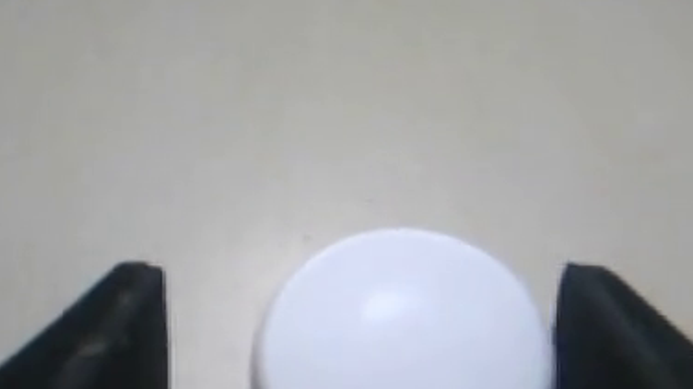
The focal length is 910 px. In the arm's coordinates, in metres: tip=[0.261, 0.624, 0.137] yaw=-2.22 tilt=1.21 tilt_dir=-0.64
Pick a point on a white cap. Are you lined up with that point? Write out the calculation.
White cap: at (400, 373)
Going straight down, the gripper lands at: (365, 326)
Offset right in the image: about 0.005 m
Offset up in the image: about -0.008 m
Image right, in the arm's axes = (cos(yaw), sin(yaw)) = (cos(-2.22), sin(-2.22)) = (-0.605, -0.797)
Image up, in the arm's axes = (-sin(yaw), cos(yaw)) = (0.797, -0.605)
Move = offset right * image right + offset up * image up = 0.005 * (-0.605, -0.797) + (-0.008) * (0.797, -0.605) = (-0.009, 0.001) m
Target = tip + move = (0.261, 0.624) + (-0.009, 0.001) = (0.252, 0.625) m
Distance to move = sqrt((-0.009)^2 + 0.001^2) = 0.009 m
Lined up (within 0.02 m)? 0.009 < 0.02, so yes
